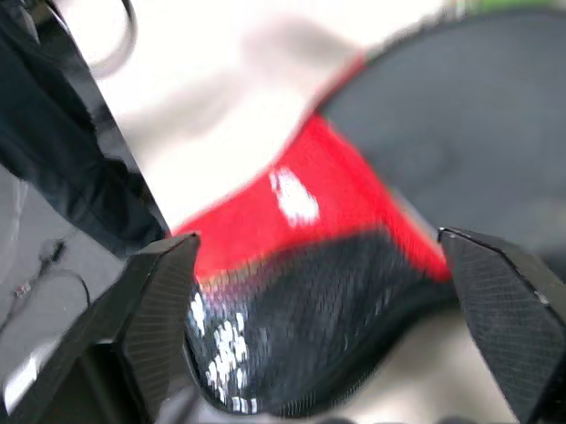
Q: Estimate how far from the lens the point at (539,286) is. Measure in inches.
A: Somewhere near 2.7 inches.
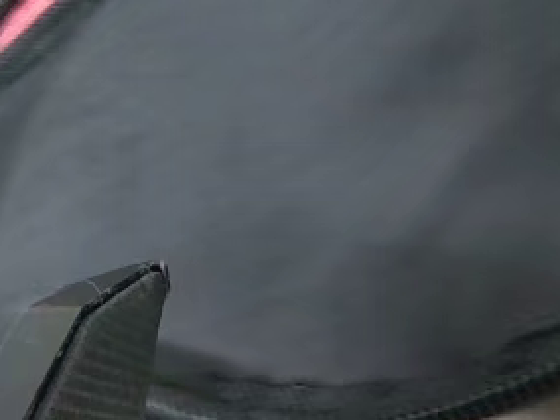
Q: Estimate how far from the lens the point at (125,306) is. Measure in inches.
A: Somewhere near 3.7 inches.
